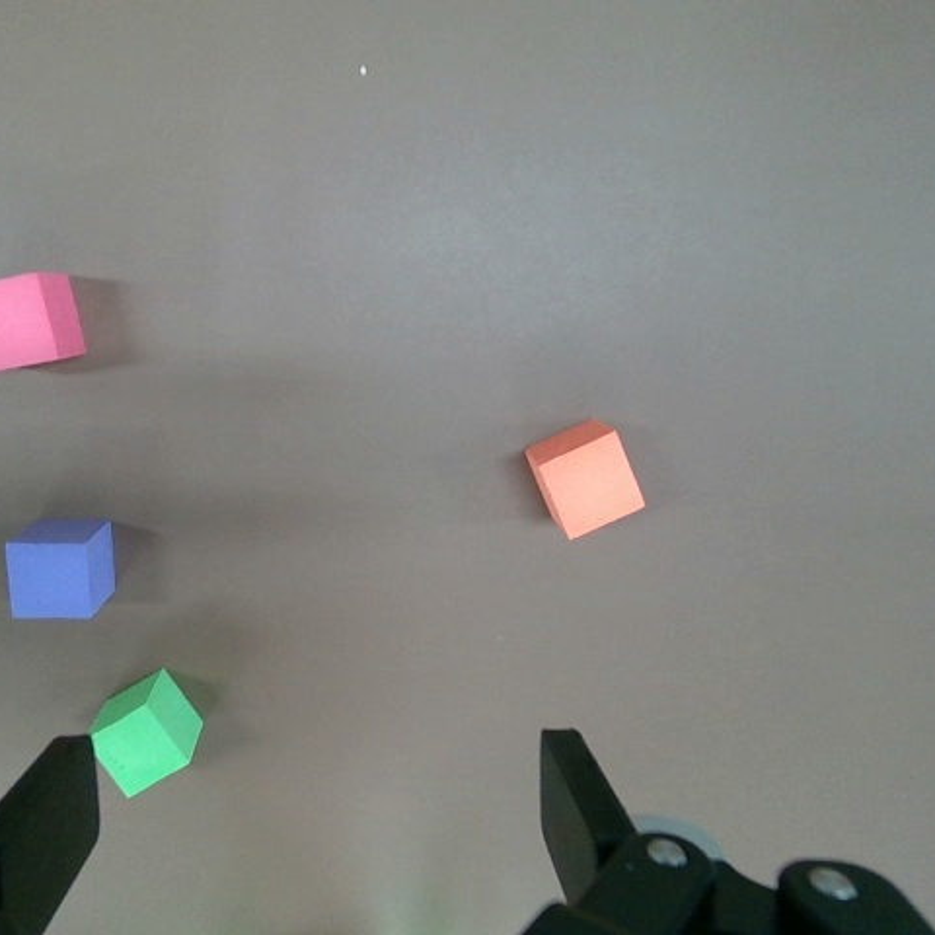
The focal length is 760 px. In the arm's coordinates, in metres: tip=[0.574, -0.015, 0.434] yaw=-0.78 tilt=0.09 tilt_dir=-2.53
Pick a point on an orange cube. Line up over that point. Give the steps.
Orange cube: pixel (583, 468)
Spot straight below the gripper: (358, 431)
Gap right in the picture ≈ 0.161 m
Gap up in the picture ≈ -0.021 m
Picture right, in the arm's axes = (cos(yaw), sin(yaw)) = (cos(-0.78), sin(-0.78)) = (0.711, -0.703)
Picture up, in the arm's axes = (-sin(yaw), cos(yaw)) = (0.703, 0.711)
Move = gap right × picture right + gap up × picture up = 0.161 × (0.711, -0.703) + (-0.021) × (0.703, 0.711) = (0.100, -0.128) m
Target = tip + move = (0.574, -0.015) + (0.100, -0.128) = (0.674, -0.143) m
Distance to move = √(0.100² + (-0.128)²) = 0.162 m
Lined up before moving (within 0.02 m)? 0.162 ≥ 0.02, so no
